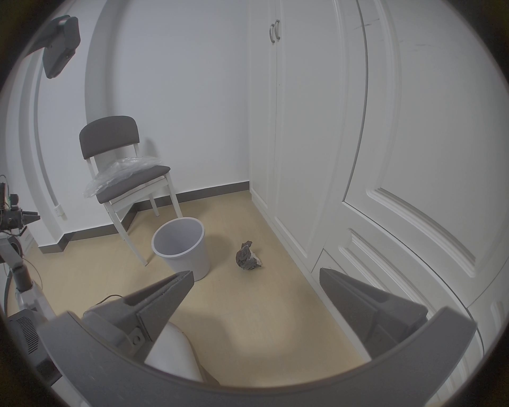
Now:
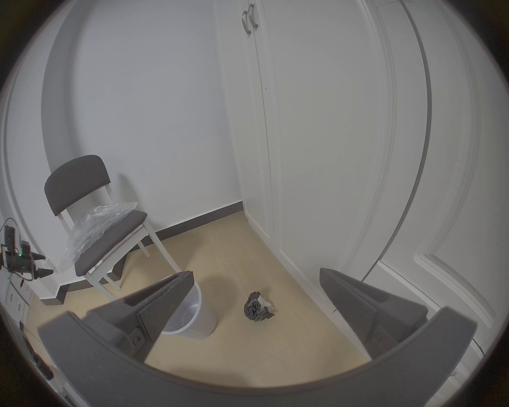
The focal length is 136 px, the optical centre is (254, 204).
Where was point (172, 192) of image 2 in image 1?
[190, 162]
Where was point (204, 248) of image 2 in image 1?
[209, 213]
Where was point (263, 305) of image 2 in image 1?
[252, 256]
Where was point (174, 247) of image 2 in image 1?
[183, 210]
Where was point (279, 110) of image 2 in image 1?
[285, 101]
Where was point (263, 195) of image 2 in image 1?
[267, 168]
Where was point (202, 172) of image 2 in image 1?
[218, 149]
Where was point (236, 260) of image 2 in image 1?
[236, 225]
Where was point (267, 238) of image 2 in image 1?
[265, 209]
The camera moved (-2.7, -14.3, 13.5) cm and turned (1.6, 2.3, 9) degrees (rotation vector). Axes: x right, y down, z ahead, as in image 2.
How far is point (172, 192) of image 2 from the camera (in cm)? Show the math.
Match in image 1: (190, 162)
Lens distortion: too large to triangulate
Depth by eye ≈ 88.6 cm
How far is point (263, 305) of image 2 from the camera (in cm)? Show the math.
Match in image 1: (252, 256)
Lens distortion: too large to triangulate
Depth by eye ≈ 45.4 cm
